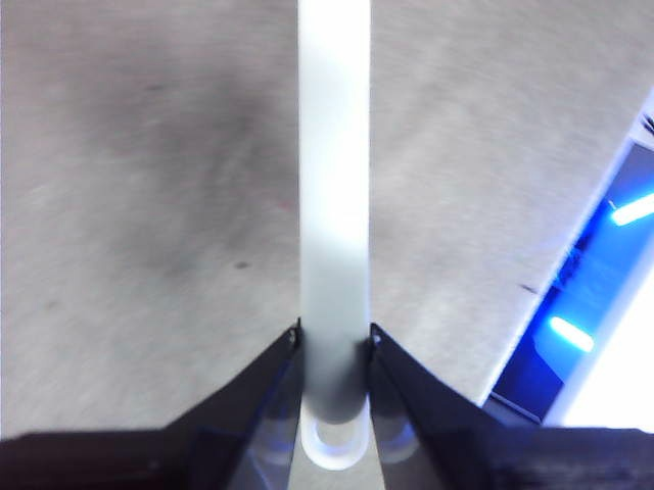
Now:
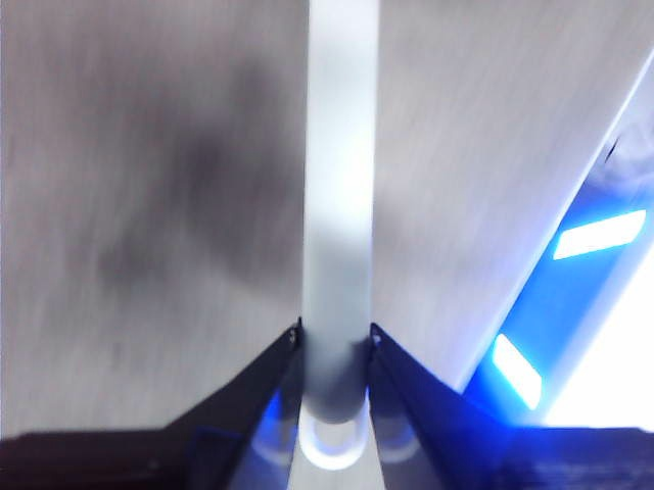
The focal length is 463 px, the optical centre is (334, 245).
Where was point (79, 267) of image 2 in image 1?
[208, 184]
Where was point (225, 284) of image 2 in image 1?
hidden
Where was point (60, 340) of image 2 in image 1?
[193, 247]
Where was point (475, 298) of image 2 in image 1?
[561, 195]
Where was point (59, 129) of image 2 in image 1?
[188, 68]
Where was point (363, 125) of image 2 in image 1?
moved
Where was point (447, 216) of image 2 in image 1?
[532, 123]
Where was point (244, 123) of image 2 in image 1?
hidden
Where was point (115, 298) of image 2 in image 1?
[239, 209]
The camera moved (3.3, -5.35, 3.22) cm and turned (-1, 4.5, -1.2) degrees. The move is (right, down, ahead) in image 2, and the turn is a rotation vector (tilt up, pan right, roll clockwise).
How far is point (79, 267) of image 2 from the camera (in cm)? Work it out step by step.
In image 1: (208, 184)
Lens distortion: small
Without the rotation = (208, 184) rotated by (1, -4.5, 1.2) degrees = (169, 171)
Parallax in y = 171 - 267 = -96 px
Pixels from centre = 171 - 245 = -74 px
Depth = (focal length * move down - pixels from centre * move ahead) / parallax = (463 * (-5.35) - (-74) * 3.22) / (-96) = (-2477.05 - (-238.28)) / (-96) = -2238.77 / (-96) = 23.3 cm
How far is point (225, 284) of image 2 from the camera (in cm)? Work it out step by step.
In image 1: hidden, so can't triangulate
Depth: about 22.8 cm
